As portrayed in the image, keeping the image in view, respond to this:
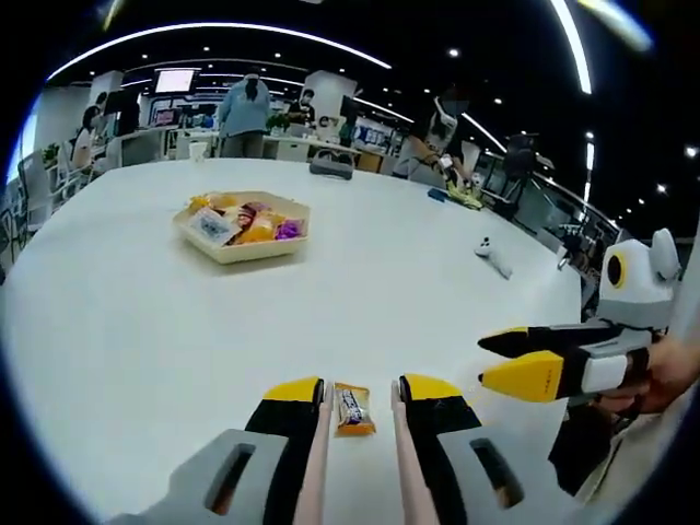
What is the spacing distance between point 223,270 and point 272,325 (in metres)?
0.099

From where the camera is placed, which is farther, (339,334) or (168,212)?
(168,212)

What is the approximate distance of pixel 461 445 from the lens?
0.153 feet

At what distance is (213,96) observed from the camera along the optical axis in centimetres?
340.3

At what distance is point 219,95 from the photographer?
11.356 ft

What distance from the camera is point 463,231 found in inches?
26.39

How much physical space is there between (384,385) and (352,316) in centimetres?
8.1

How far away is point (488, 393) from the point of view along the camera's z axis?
0.180 meters

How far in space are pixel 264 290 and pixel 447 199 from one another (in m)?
1.174

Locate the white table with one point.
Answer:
(131, 328)

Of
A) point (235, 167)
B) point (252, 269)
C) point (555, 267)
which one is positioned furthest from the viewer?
point (555, 267)

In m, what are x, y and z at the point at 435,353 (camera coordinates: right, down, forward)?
(0.080, 0.086, 0.215)

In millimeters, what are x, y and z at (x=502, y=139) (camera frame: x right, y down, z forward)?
(3418, -3056, 3992)

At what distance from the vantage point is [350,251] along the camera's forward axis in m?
0.350

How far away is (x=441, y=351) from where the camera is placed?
219 mm

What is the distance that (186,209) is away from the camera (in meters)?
0.261

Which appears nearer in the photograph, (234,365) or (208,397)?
(208,397)

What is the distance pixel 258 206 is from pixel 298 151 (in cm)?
254.3
